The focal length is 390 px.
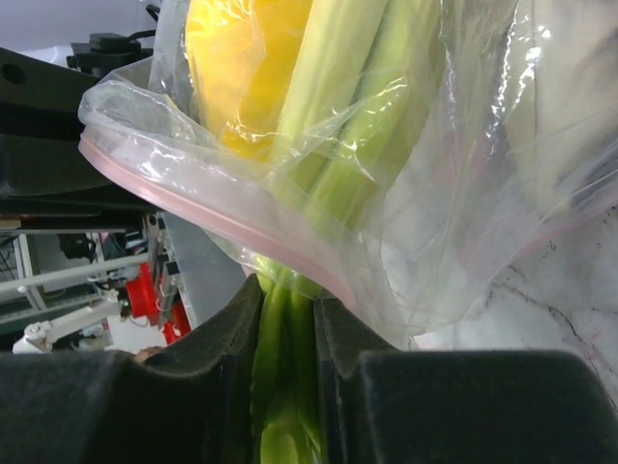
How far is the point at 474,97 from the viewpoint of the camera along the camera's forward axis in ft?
0.59

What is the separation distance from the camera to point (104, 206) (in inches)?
7.30

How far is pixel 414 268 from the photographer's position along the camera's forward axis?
255mm

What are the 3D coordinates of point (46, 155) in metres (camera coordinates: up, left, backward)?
(0.029, 0.101, -0.149)

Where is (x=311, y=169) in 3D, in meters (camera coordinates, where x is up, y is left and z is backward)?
(0.019, -0.001, -0.121)

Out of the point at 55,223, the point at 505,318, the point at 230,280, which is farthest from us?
the point at 230,280

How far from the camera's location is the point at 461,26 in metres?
0.17

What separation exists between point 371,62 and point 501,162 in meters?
0.10

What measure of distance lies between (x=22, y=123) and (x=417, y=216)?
0.20 metres

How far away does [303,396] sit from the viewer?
0.11 metres

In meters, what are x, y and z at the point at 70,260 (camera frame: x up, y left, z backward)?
(-0.173, 1.476, -2.411)

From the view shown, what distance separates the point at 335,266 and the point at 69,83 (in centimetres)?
13.4

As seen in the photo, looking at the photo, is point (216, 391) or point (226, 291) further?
point (226, 291)

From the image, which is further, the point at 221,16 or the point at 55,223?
the point at 55,223

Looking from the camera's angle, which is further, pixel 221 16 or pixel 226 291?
pixel 226 291

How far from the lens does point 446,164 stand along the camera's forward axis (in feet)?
0.67

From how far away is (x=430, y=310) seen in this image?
0.25 m

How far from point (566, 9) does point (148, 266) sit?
1169mm

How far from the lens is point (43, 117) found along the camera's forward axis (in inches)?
6.08

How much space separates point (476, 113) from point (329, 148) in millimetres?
99

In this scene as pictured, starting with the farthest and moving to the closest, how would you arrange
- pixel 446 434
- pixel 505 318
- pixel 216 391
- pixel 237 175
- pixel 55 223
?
1. pixel 505 318
2. pixel 55 223
3. pixel 237 175
4. pixel 216 391
5. pixel 446 434

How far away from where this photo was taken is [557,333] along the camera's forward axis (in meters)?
0.18

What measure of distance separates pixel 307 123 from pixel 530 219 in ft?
0.40
